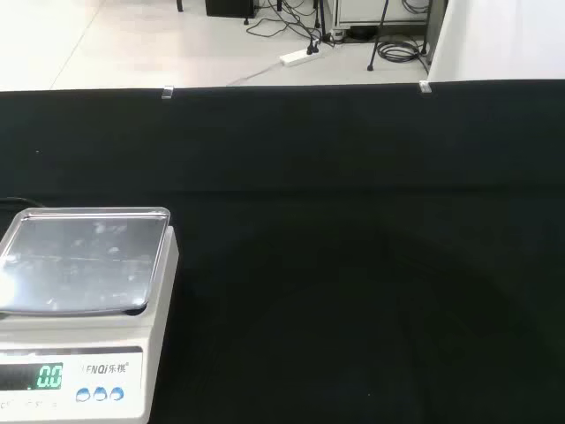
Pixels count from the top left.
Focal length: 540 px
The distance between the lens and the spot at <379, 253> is 713 mm.
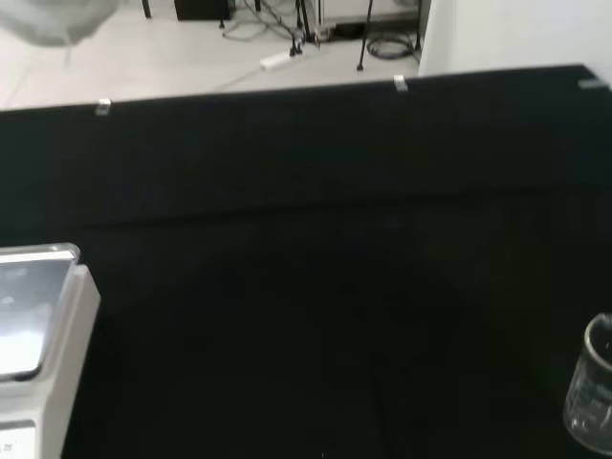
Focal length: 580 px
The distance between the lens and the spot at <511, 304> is 618 mm.
